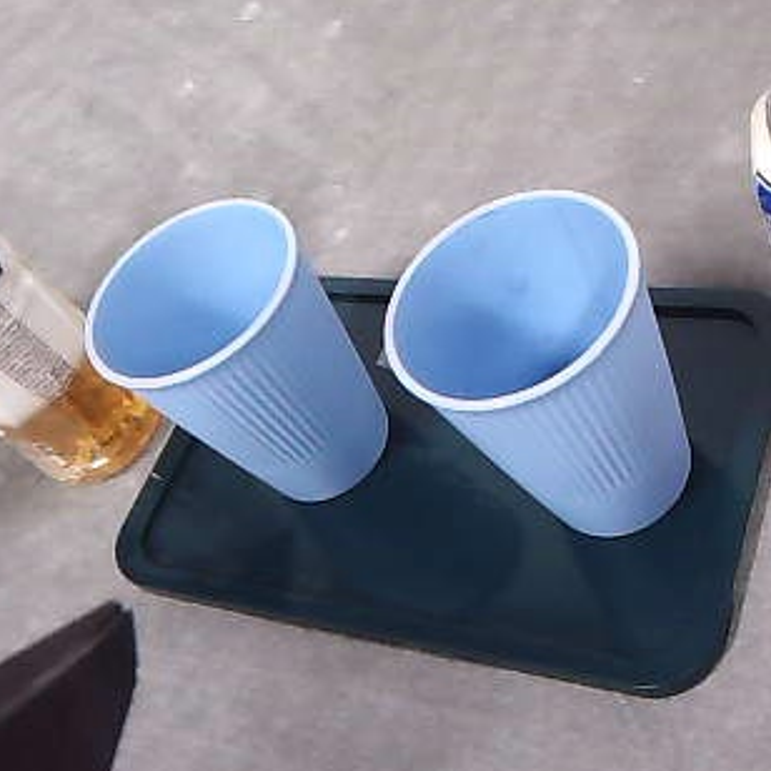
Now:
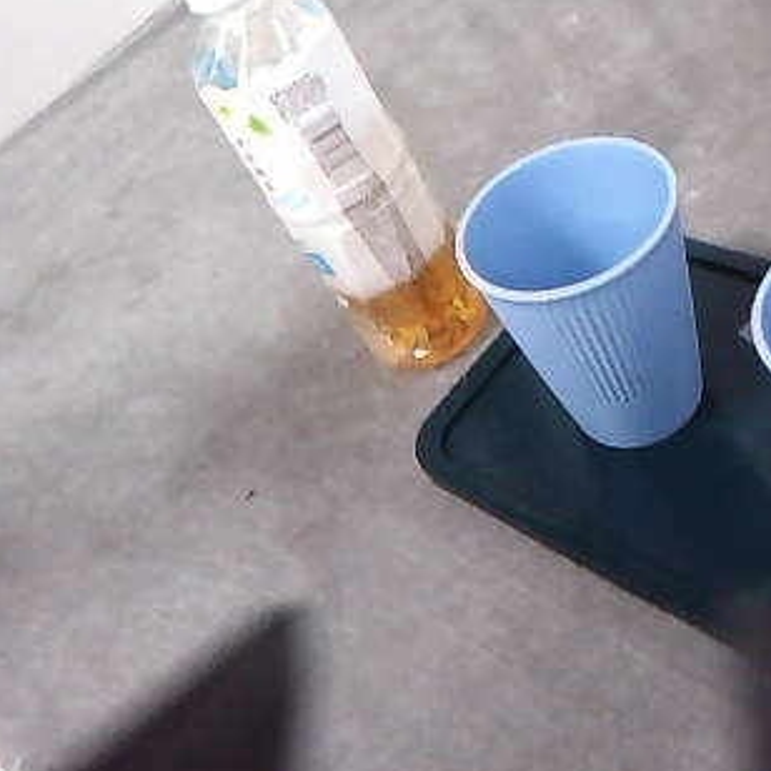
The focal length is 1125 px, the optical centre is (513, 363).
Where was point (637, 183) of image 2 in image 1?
[257, 240]
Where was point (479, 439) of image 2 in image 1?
[180, 533]
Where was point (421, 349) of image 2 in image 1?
[100, 458]
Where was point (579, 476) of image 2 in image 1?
[289, 540]
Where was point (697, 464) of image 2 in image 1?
[398, 494]
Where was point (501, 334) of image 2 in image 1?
[182, 419]
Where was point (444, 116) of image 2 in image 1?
[78, 213]
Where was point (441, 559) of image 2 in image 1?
[169, 666]
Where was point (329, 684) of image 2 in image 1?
out of view
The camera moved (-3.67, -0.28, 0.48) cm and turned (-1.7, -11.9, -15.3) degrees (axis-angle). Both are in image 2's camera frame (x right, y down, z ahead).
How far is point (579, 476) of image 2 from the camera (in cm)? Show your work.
Match in image 1: (289, 540)
Lens distortion: small
With the camera's turn undone = (289, 540) rotated by (1.7, 11.9, 15.3) degrees = (490, 470)
Shift in x = 490 - 579 = -89 px
Pixels from centre = 490 - 513 = -23 px
Depth = (focal length · move right - pixels from centre · move ahead) / shift = (1125 · (-3.67) - (-23) · 0.48) / (-89) = (-4128.75 - (-11.04)) / (-89) = -4117.71 / (-89) = 46.3 cm
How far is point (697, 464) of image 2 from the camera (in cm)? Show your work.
Match in image 1: (398, 494)
Lens distortion: small
With the camera's turn undone = (398, 494) rotated by (1.7, 11.9, 15.3) degrees = (604, 457)
Shift in x = 604 - 697 = -93 px
Pixels from centre = 604 - 513 = 91 px
Depth = (focal length · move right - pixels from centre · move ahead) / shift = (1125 · (-3.67) - 91 · 0.48) / (-93) = (-4128.75 - 43.68) / (-93) = -4172.43 / (-93) = 44.9 cm
